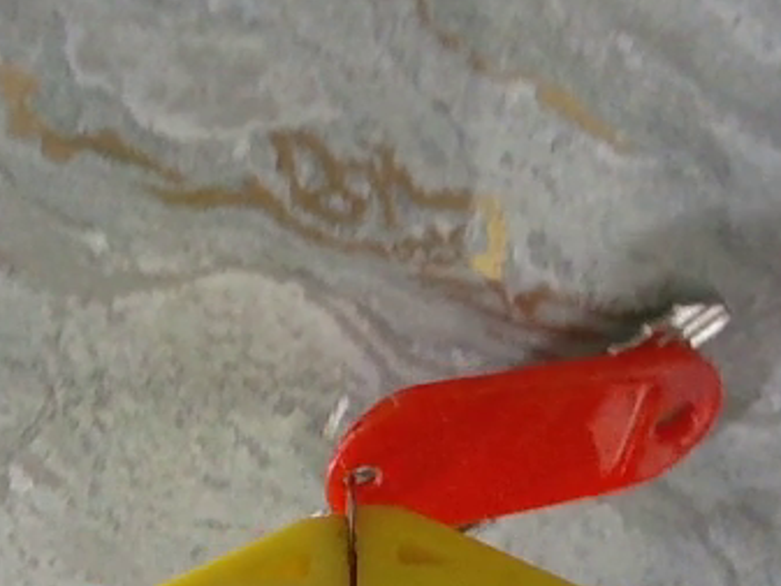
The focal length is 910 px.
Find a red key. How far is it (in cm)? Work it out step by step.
Location: (524, 434)
Opposite edges: (326, 494), (720, 378)
Span in pixels = √((720 - 326)² + (494 - 378)²) = 411 px
Real span ≈ 4.8 cm
Depth = focal length · real span / span in pixels = 910 · 4.8 / 411 = 10.6 cm
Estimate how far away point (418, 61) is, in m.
0.087
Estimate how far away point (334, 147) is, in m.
0.090
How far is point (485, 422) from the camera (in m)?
0.103
